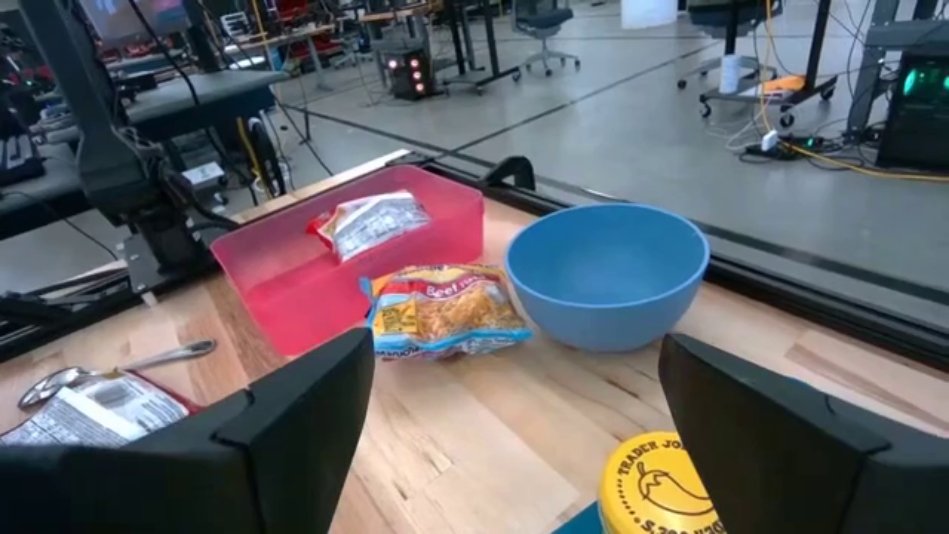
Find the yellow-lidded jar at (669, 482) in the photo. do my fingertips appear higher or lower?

Higher.

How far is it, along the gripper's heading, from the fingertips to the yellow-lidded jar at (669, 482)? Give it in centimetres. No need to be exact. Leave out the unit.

3

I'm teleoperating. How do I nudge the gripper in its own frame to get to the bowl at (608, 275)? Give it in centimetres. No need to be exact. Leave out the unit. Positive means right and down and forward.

11, 10, 31

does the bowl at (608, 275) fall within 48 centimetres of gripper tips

Yes.

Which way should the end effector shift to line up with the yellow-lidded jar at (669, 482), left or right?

right

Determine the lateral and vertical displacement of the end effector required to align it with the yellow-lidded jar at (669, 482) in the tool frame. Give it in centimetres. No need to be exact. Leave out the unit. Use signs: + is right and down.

6, 7

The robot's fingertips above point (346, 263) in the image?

No.

